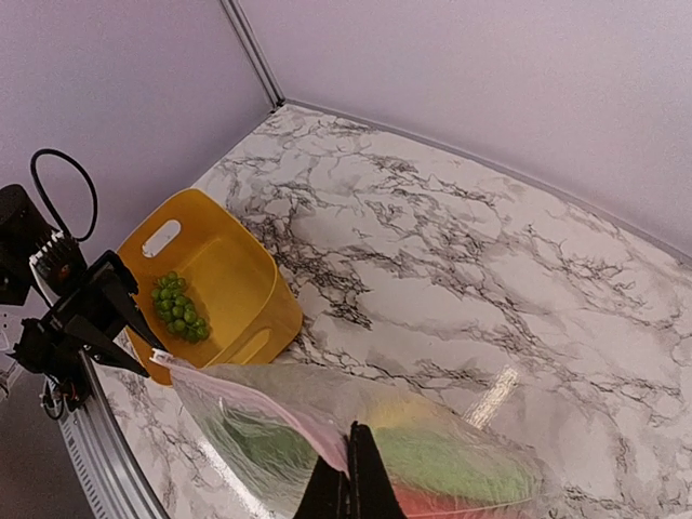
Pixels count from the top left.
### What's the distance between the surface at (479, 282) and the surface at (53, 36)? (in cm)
~85.9 centimeters

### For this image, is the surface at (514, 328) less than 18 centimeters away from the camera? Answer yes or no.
no

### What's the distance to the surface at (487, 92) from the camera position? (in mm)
It's about 479 millimeters away.

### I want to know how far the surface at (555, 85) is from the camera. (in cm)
About 38.6 centimeters.

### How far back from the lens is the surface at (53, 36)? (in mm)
Depth: 483 millimeters.

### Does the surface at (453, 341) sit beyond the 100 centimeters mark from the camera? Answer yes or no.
no

